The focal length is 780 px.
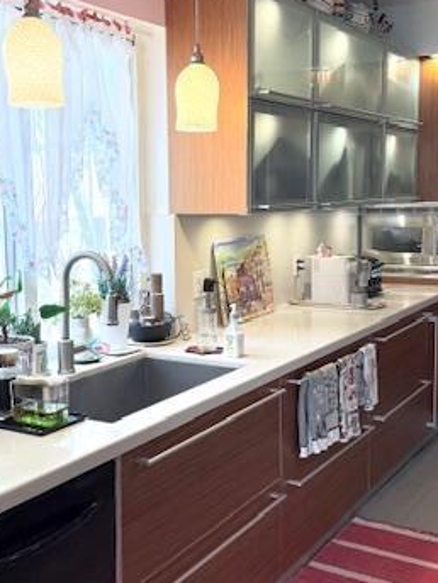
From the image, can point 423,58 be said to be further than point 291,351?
Yes

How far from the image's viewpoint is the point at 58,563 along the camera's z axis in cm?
162

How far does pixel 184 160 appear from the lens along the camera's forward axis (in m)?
2.98

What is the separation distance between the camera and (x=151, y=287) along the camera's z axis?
9.39ft

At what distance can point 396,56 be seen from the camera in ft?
13.6

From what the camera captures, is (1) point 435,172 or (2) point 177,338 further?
(1) point 435,172

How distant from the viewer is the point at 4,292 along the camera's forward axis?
2392mm

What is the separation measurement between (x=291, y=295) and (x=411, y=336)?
2.01 ft

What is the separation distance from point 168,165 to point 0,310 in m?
1.05

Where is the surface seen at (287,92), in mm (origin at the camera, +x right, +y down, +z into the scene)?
(272, -796, 3125)

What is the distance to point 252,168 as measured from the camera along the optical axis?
2925 millimetres

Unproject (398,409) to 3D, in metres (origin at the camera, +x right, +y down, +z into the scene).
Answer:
(0.84, 0.55, 3.72)

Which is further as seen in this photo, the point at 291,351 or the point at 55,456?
the point at 291,351

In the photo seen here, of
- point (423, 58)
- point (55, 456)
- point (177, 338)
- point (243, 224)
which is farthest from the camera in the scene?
point (423, 58)

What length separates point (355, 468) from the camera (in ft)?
10.8

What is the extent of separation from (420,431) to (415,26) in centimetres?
225

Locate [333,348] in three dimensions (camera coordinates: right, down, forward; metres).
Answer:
(0.42, 0.21, 2.91)

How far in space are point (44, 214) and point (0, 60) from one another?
0.50m

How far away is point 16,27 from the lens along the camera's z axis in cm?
181

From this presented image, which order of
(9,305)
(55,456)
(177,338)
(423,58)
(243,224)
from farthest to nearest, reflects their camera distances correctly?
1. (423,58)
2. (243,224)
3. (177,338)
4. (9,305)
5. (55,456)

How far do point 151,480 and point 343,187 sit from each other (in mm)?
2163

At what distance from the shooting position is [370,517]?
3.41m

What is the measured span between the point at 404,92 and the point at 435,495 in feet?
6.97
